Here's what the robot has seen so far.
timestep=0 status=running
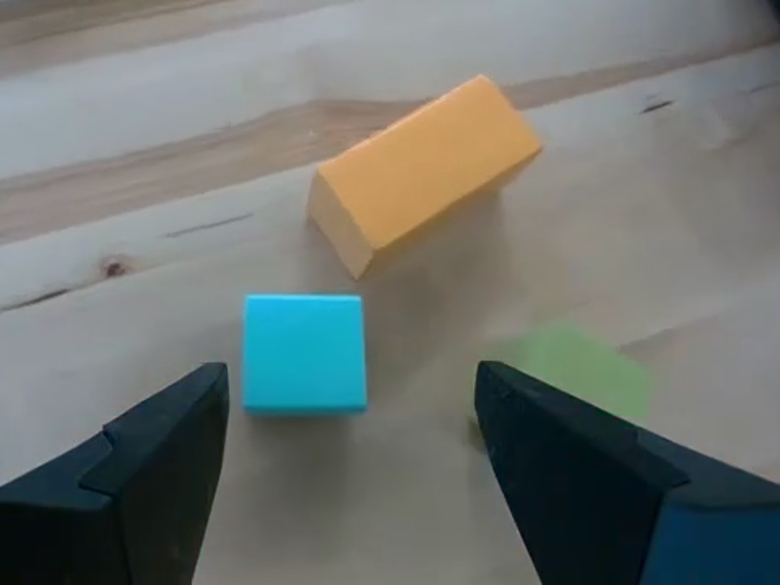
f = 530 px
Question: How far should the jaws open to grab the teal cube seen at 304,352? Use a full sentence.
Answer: The teal cube seen at 304,352 is approximately 0.031 m in width.

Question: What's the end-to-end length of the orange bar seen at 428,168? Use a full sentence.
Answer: The longest visible dimension of the orange bar seen at 428,168 is 0.066 m.

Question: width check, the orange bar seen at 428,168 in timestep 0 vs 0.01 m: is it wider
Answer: Yes.

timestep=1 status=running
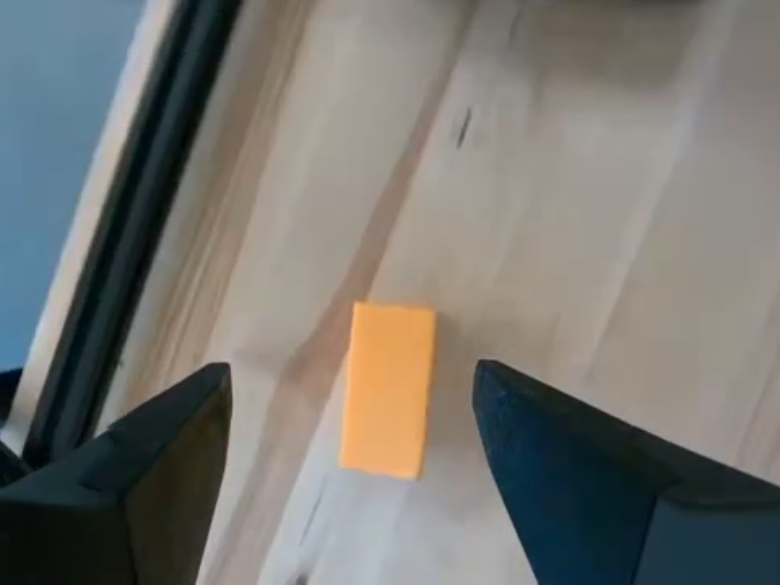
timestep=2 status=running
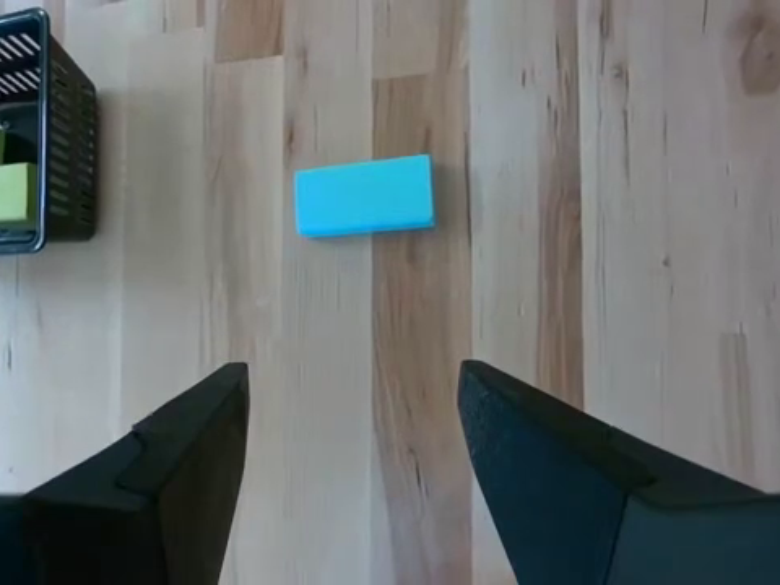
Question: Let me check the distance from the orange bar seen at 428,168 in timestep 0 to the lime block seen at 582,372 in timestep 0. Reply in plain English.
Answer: Straight-line distance, the orange bar seen at 428,168 in timestep 0 to the lime block seen at 582,372 in timestep 0: 0.068 m.

